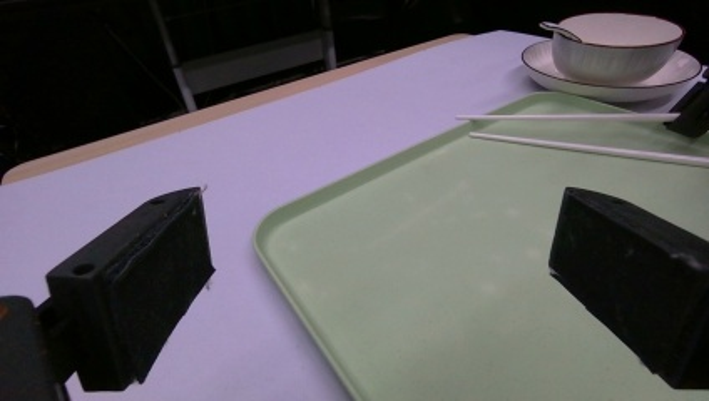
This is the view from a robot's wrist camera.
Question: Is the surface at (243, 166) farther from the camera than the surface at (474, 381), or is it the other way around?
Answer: surface at (243, 166)

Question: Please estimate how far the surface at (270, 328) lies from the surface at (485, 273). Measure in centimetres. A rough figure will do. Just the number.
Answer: 14

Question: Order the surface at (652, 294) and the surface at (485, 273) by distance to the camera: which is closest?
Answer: surface at (652, 294)

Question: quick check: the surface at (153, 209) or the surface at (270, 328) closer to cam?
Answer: surface at (153, 209)

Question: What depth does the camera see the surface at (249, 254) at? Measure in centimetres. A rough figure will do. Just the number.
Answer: 26

